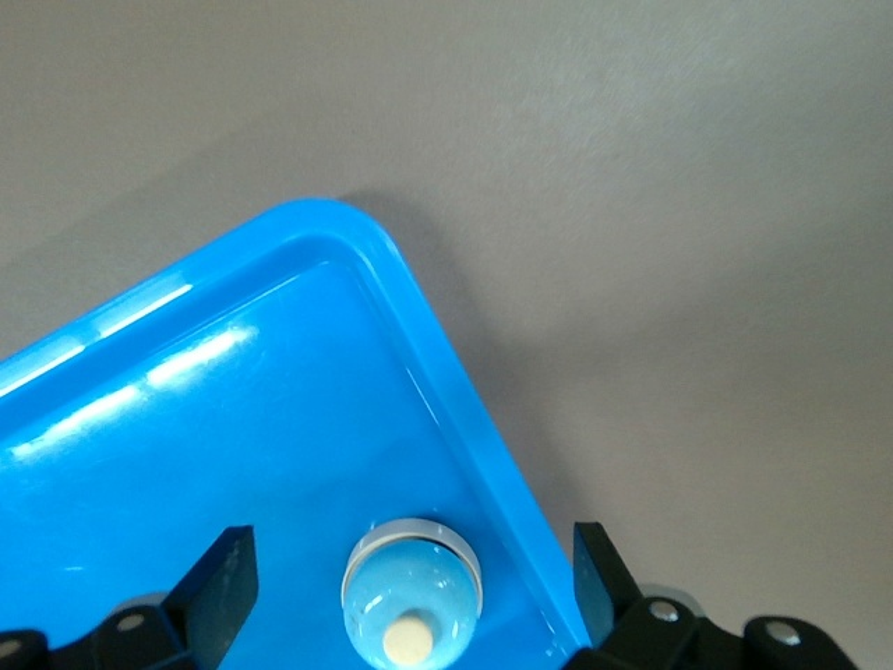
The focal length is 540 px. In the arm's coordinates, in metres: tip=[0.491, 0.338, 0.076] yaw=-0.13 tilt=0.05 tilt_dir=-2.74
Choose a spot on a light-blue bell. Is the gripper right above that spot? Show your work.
Light-blue bell: at (412, 595)
Spot straight below the gripper: (431, 443)
Error right in the picture ≈ -0.008 m
Error up in the picture ≈ -0.056 m
Picture right, in the arm's axes = (cos(yaw), sin(yaw)) = (cos(-0.13), sin(-0.13)) = (0.992, -0.130)
Picture up, in the arm's axes = (-sin(yaw), cos(yaw)) = (0.130, 0.992)
Move = error right * picture right + error up * picture up = -0.008 * (0.992, -0.130) + (-0.056) * (0.130, 0.992) = (-0.015, -0.055) m
Target = tip + move = (0.491, 0.338) + (-0.015, -0.055) = (0.476, 0.283) m
Distance to move = sqrt((-0.015)^2 + (-0.055)^2) = 0.057 m
Lined up (within 0.02 m)? 0.057 >= 0.02, so no
